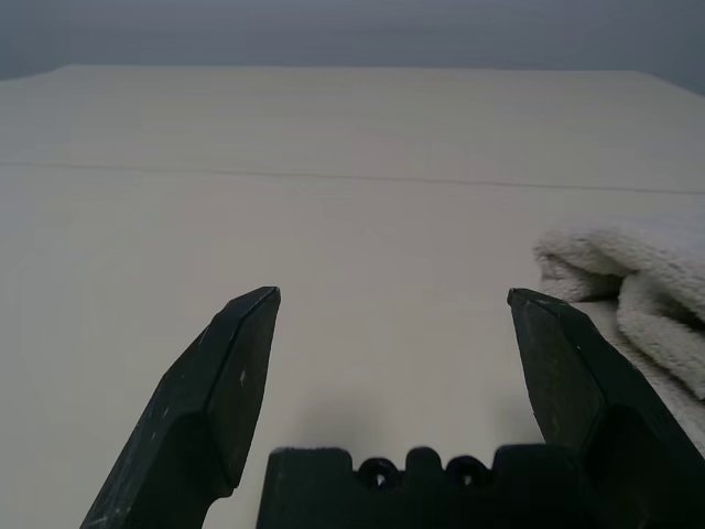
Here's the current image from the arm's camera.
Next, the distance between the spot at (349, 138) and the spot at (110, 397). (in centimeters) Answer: 38.3 centimeters
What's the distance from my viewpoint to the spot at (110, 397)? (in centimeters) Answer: 17.8 centimeters
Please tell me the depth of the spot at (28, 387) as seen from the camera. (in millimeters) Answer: 182 millimeters
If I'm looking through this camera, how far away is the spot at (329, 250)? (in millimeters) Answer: 279 millimeters
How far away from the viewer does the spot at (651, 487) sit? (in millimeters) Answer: 69 millimeters
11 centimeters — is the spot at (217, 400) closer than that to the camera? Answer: yes
